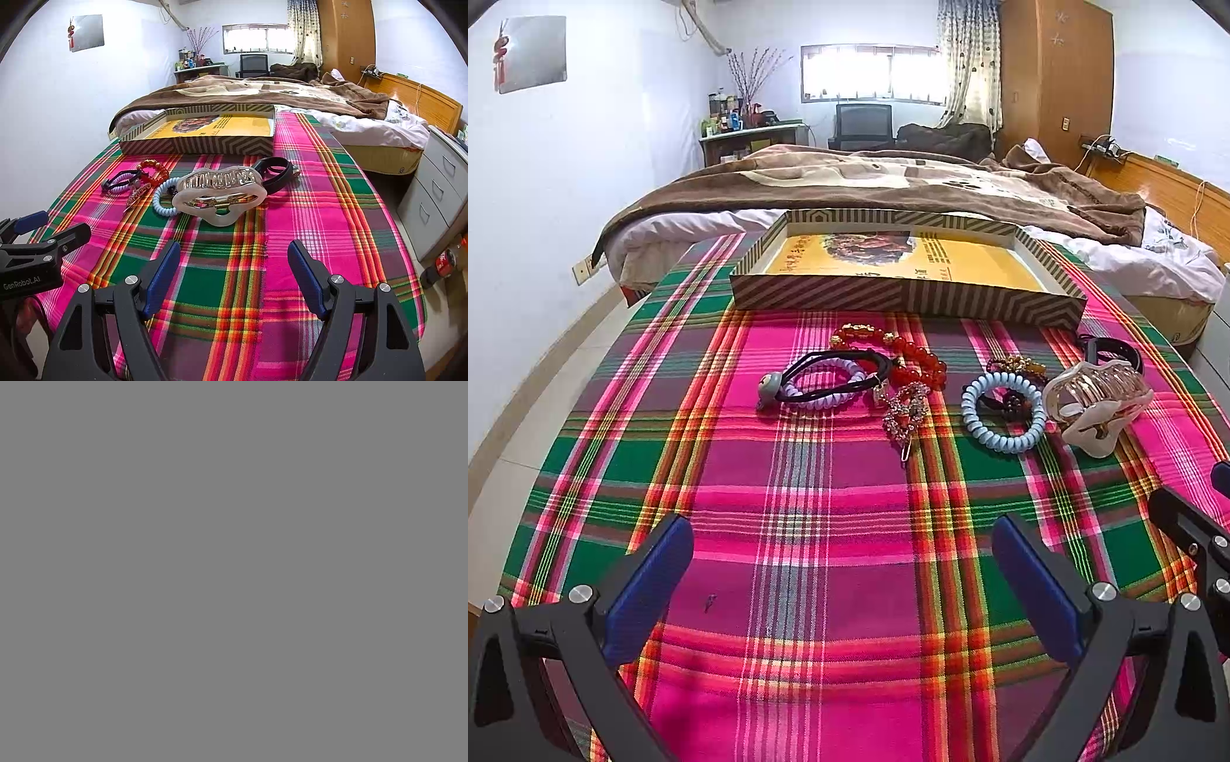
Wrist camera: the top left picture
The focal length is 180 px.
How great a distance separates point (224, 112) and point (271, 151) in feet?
0.854

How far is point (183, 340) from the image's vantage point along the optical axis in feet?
0.326

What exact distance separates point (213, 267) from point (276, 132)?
312 millimetres

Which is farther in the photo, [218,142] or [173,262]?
[218,142]

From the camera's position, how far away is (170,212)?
0.195 metres

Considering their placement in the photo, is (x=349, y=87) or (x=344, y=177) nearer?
(x=344, y=177)

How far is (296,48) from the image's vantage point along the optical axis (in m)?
1.872

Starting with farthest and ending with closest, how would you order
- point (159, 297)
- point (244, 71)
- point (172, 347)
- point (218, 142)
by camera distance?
point (244, 71), point (218, 142), point (172, 347), point (159, 297)

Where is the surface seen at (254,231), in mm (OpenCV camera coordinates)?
(22, 35, 175)

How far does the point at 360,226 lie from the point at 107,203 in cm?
34.0

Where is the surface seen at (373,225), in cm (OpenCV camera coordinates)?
(16.7, 3.4, 16.2)

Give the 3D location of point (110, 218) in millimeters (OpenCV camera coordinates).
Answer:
(-164, 29, 200)

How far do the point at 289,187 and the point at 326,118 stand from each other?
62.3cm

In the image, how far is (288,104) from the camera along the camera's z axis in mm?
767

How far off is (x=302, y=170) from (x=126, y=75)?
200.3 centimetres

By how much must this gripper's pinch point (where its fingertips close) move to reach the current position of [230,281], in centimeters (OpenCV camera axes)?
(-0.2, 3.4, 0.9)

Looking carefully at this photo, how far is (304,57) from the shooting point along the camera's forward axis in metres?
1.980

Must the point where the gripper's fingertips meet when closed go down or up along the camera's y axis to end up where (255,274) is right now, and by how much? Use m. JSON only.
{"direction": "down", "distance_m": 0.029}

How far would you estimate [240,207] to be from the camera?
18.5 cm

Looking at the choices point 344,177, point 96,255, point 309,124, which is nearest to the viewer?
point 96,255

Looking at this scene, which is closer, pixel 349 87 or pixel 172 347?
pixel 172 347

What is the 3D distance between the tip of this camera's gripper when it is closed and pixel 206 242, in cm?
4.8

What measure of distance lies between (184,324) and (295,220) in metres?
0.145

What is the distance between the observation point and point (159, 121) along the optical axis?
45.8 centimetres

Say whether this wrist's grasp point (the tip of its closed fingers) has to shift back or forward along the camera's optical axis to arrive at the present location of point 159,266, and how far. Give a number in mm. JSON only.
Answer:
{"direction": "back", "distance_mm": 46}

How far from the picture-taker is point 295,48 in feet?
6.383

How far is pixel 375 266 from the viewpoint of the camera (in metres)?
0.125
